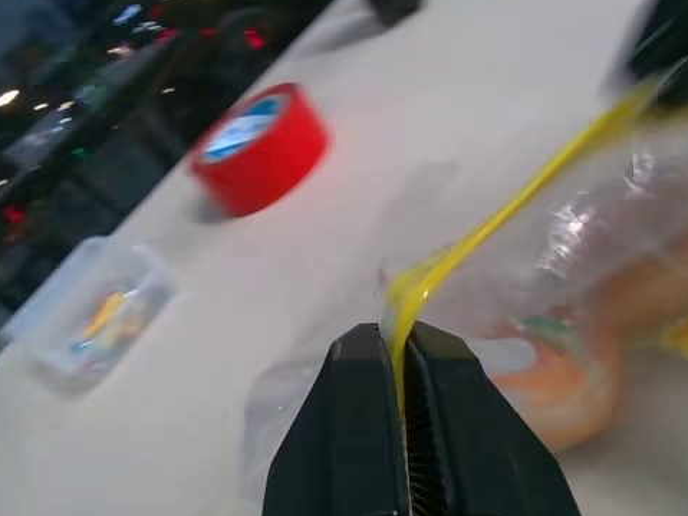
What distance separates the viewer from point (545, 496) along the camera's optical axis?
60mm

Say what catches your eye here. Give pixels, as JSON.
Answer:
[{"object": "bag", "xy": [652, 255]}]

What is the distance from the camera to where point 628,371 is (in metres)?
0.177

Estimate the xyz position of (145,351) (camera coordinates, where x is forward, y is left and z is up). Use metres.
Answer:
(0.373, 0.132, -0.063)

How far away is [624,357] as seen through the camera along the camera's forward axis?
7.04 inches

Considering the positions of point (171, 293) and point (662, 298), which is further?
point (171, 293)

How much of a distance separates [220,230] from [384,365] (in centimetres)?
38.5

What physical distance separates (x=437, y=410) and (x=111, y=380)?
0.351 metres

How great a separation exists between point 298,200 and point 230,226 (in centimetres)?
6.5

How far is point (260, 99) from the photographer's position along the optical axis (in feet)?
1.566

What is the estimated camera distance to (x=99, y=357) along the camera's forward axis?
1.254ft

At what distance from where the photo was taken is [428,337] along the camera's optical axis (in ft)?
0.277

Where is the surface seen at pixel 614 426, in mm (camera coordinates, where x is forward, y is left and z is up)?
(167, -81, -50)

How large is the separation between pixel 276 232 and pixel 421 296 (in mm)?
310

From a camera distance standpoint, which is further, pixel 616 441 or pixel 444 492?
pixel 616 441

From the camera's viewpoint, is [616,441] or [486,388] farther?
[616,441]

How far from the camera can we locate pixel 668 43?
132 millimetres

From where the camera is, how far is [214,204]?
1.599ft
